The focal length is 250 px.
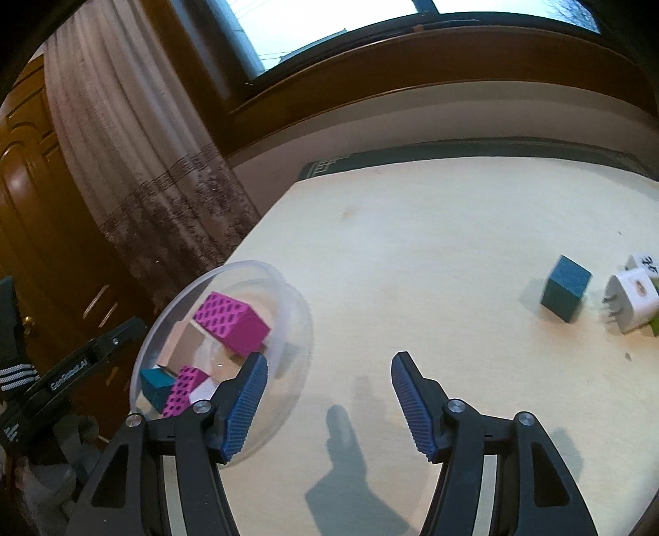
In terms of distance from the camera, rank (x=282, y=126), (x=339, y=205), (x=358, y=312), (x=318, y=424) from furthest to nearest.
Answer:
(x=282, y=126), (x=339, y=205), (x=358, y=312), (x=318, y=424)

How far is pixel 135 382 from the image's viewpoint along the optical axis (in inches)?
8.38

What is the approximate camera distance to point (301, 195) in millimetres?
436

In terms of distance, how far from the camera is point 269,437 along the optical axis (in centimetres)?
15.4

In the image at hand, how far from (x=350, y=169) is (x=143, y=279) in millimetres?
811

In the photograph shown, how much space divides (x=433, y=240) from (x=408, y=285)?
0.198 feet

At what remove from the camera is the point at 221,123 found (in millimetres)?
543

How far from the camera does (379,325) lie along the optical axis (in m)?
0.187

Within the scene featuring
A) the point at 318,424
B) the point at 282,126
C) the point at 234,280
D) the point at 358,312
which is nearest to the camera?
the point at 318,424

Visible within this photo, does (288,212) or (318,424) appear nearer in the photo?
(318,424)

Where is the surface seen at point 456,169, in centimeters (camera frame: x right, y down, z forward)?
(17.8, -16.8, 30.1)

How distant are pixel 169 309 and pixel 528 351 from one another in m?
0.371

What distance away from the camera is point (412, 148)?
0.412m

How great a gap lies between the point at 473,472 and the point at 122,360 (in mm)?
1217

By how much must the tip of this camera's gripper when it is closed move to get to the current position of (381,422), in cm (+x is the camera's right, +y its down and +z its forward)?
(2.9, 4.5, 0.7)

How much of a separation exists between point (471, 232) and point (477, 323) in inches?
3.99

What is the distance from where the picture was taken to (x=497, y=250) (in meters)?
0.185

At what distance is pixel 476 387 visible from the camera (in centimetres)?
12.5

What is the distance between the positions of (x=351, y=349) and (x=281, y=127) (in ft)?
1.827

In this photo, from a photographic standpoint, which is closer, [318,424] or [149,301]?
[318,424]

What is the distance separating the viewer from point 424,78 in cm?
32.0

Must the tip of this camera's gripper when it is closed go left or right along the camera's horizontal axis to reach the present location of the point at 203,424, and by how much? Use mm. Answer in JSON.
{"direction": "left", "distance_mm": 42}

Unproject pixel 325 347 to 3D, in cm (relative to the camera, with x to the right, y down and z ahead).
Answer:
(-0.5, 4.6, 19.2)

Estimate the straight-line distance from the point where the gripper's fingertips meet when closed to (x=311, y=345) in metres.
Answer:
0.072

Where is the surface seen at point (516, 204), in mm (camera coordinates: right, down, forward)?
(200, -90, 210)

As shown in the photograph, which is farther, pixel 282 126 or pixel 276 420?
pixel 282 126

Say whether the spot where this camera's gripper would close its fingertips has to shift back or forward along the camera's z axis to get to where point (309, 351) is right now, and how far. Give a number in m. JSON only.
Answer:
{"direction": "forward", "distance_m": 0.067}
